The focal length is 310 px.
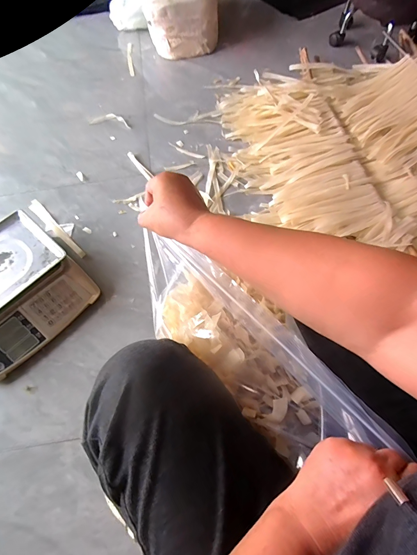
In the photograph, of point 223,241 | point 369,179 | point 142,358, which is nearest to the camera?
point 223,241

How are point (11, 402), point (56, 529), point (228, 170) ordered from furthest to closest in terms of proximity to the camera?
point (228, 170), point (11, 402), point (56, 529)

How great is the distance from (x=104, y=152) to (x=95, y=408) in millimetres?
1022

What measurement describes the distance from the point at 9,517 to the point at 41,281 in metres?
0.516

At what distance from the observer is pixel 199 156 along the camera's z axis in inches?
43.42

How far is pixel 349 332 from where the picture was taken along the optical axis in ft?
0.806

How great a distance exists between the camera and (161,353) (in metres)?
0.372

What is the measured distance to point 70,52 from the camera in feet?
4.884

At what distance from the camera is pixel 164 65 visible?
1468 mm

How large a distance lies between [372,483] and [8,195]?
1.239 m

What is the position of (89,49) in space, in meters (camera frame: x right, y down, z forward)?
(-0.575, -1.107, 1.510)

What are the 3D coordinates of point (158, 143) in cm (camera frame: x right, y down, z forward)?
(-18.5, -49.5, 114.8)

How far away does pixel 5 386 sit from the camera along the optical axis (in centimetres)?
75.7

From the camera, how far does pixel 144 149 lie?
1136mm

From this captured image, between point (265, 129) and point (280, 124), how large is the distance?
5.6 centimetres

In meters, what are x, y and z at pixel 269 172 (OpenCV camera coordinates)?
(0.204, -0.349, 1.024)

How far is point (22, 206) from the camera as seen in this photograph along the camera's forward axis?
1044 millimetres

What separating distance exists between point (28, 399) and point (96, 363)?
17.1cm

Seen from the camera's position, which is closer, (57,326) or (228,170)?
(57,326)

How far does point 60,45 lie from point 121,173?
0.982m

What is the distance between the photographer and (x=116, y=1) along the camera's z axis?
1.453 metres

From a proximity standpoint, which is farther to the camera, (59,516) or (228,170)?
(228,170)

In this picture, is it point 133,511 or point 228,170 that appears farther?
point 228,170
